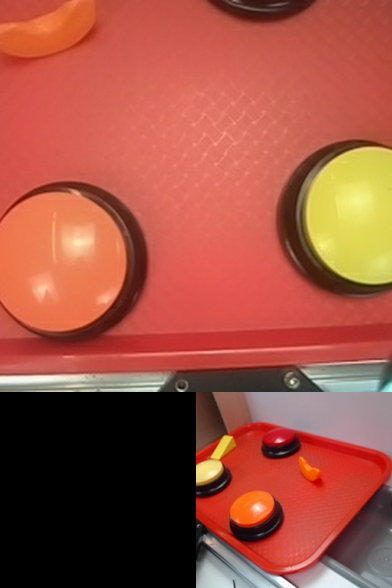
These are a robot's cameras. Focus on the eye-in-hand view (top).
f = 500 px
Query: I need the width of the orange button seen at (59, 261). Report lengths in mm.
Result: About 69 mm across.
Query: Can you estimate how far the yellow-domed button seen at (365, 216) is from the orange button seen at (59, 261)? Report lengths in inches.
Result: Roughly 6.1 in.
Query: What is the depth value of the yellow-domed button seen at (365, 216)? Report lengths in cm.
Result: Maybe 25.0 cm.
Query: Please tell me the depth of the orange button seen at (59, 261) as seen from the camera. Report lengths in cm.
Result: The depth is 24.6 cm.
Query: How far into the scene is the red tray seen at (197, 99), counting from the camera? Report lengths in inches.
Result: It's 11.4 in away.
